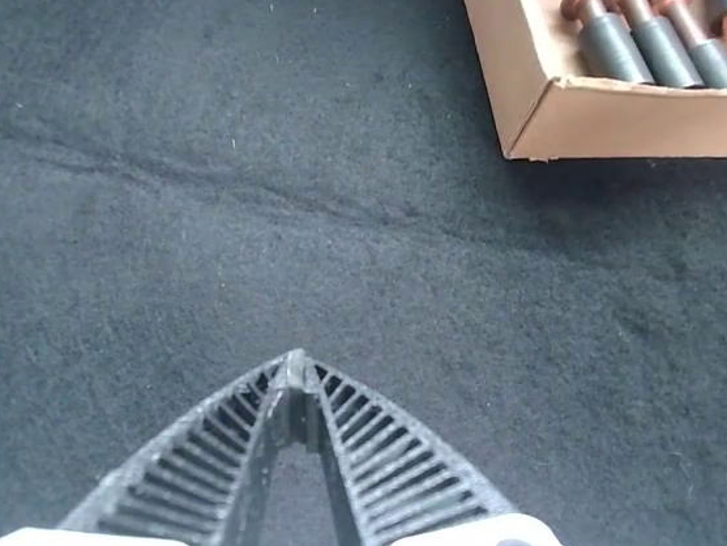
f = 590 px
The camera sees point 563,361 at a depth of twenty-one centimetres.
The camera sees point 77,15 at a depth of twenty-four centimetres.
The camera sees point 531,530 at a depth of eight centimetres.
